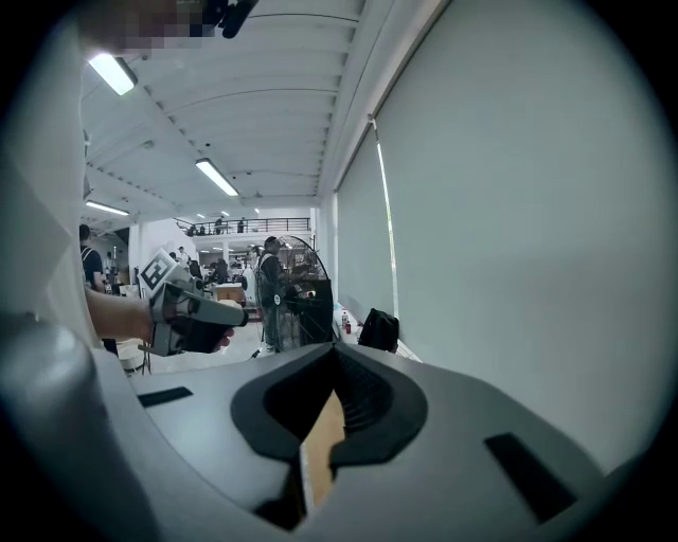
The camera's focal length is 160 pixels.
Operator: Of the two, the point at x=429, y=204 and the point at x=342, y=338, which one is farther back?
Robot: the point at x=342, y=338
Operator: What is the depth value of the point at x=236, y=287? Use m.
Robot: about 3.54 metres
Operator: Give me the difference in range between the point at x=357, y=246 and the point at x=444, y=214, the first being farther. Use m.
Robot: about 1.32 metres
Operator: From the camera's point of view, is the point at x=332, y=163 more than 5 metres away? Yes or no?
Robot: no
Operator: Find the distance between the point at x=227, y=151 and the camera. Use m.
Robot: about 1.83 metres
